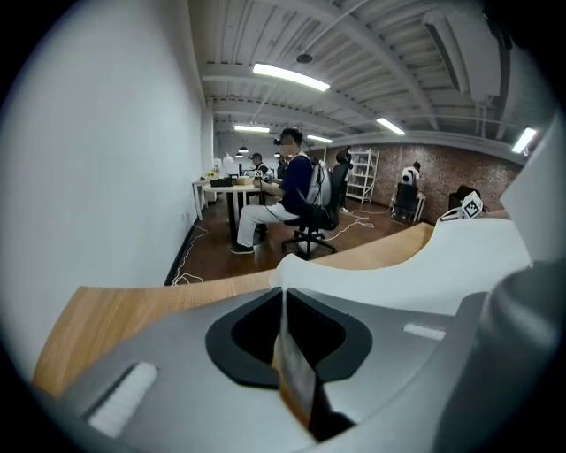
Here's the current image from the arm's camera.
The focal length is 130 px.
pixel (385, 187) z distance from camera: 4.14 metres.
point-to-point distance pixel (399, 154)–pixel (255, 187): 5.16 metres.
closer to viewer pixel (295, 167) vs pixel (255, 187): Pixel (295, 167).
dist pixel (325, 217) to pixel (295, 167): 0.58 metres.
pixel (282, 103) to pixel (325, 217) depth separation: 1.90 metres.
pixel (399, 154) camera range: 3.42 metres.
